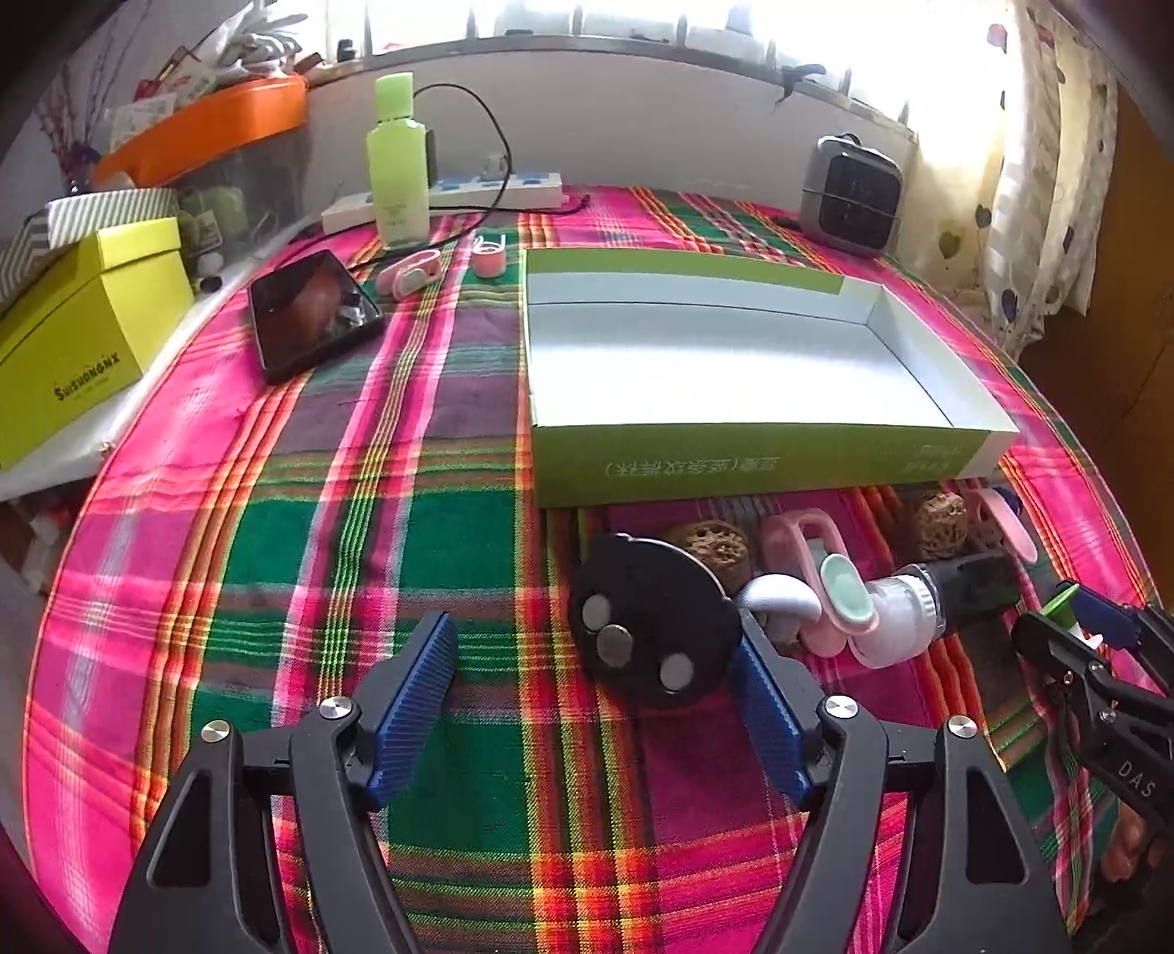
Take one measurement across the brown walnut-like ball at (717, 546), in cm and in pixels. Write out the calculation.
Physical span ≈ 2.2 cm
Edges: (691, 523), (751, 576)
Span in the image = √((751 − 691)² + (576 − 523)²) = 80 px
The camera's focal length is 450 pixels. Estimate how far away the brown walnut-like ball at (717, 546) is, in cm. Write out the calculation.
Depth = focal length × physical span ÷ span in the image = 450 × 2.2 ÷ 80 = 12.4 cm
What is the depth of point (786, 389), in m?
0.199
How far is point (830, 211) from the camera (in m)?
0.358
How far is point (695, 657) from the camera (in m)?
0.099
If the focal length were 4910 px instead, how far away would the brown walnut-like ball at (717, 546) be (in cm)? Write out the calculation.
Depth = focal length × physical span ÷ span in the image = 4910 × 2.2 ÷ 80 = 135.0 cm
